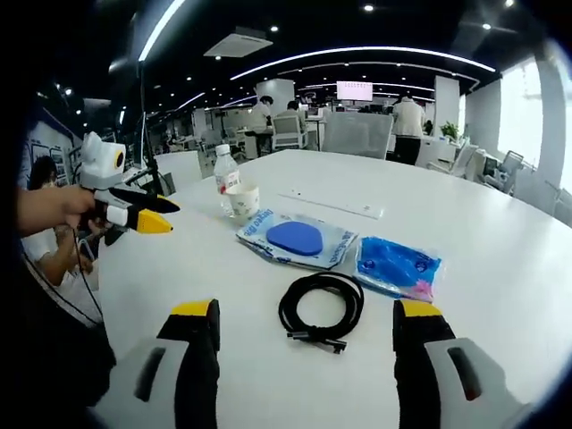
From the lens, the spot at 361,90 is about 254.2 cm away.
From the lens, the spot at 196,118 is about 450.8 cm away.
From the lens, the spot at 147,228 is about 19.3 cm away.
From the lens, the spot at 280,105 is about 467.9 cm away.
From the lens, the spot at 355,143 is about 106.5 cm away.
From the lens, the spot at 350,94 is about 261.7 cm away.
